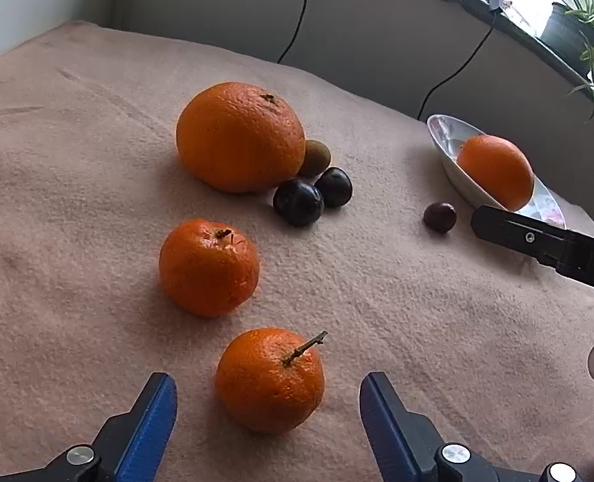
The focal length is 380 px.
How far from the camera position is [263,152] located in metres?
0.197

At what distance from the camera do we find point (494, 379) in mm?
187

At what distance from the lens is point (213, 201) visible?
0.205 meters

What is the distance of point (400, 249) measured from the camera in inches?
9.28

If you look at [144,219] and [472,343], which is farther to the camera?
[472,343]

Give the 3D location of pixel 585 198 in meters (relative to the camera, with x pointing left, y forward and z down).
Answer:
(-0.674, 0.705, -0.119)

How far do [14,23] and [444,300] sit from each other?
42.1cm

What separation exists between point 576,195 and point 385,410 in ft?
2.892

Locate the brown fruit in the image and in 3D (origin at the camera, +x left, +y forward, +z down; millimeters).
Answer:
[314,158], at (-12, 251, -55)

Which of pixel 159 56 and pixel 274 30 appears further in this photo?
pixel 274 30

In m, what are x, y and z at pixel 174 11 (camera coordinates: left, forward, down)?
(0.170, 0.466, -0.341)

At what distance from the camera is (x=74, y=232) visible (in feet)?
0.517

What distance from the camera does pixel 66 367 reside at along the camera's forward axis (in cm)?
11.4

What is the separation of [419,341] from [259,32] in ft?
1.582

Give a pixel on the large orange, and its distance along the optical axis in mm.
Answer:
(240,135), 190 mm

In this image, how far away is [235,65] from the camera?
360mm

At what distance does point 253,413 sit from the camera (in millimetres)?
113

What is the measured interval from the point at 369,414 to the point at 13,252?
0.158 meters
